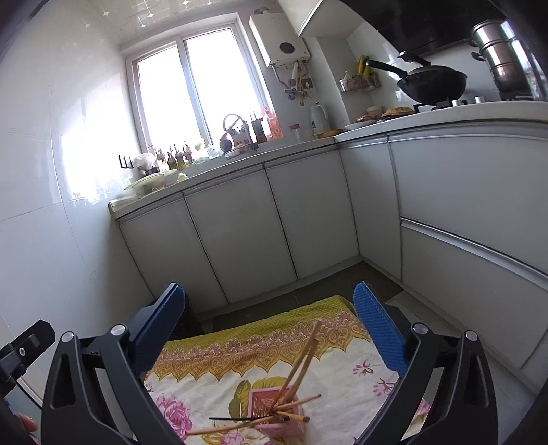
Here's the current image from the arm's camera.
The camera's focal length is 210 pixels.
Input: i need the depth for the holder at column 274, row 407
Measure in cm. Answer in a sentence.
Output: The holder at column 274, row 407 is at a depth of 26.2 cm.
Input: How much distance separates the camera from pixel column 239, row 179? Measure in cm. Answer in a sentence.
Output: Along the camera's viewing axis, pixel column 239, row 179 is 95.6 cm out.
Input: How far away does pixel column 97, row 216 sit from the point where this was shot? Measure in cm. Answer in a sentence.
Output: Along the camera's viewing axis, pixel column 97, row 216 is 72.2 cm out.
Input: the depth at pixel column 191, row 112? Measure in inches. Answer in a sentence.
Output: Pixel column 191, row 112 sits 55.6 in from the camera.
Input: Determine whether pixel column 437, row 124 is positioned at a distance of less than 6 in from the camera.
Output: No.
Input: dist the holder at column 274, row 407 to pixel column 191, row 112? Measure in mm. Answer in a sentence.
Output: The distance from the holder at column 274, row 407 to pixel column 191, row 112 is 1787 mm.
